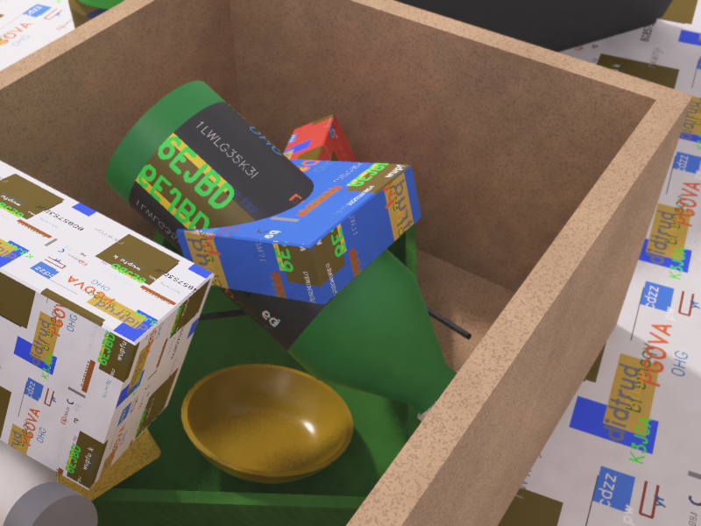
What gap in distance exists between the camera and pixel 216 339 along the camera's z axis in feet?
1.702

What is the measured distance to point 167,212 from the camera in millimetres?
379

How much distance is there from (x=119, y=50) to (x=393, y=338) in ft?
0.779

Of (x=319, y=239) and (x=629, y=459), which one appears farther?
(x=629, y=459)

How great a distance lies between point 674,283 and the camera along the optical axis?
0.561 meters

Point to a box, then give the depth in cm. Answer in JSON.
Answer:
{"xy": [312, 233], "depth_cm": 34.6}

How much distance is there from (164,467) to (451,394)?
22.4 cm

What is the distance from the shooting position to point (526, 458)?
42.7 cm

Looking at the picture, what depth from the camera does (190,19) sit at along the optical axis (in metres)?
0.517

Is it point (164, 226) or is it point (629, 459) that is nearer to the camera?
point (164, 226)

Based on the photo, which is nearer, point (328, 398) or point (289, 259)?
point (289, 259)

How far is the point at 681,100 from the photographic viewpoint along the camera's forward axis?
16.26 inches

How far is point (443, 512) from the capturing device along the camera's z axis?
0.989ft

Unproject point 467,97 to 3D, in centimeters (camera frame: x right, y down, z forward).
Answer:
(6.6, -9.3, 47.8)

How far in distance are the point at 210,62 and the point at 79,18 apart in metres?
0.100

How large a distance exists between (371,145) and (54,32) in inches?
15.91

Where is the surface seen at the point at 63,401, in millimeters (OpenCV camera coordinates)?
(-98, 48, 290)

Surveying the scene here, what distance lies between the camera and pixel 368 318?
0.367 metres

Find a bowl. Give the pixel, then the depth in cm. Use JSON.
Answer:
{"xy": [266, 422], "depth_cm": 46.9}
